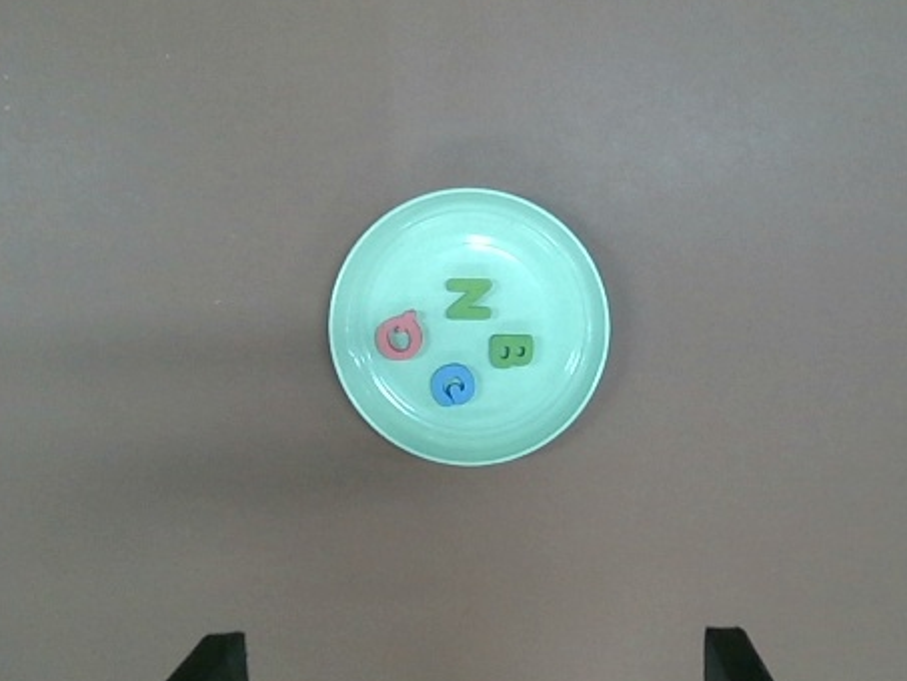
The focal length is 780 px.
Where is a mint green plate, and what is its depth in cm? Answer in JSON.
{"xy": [471, 327], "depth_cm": 57.0}
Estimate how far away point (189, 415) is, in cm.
57.9
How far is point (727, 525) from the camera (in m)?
0.606
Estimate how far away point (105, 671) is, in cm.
61.3
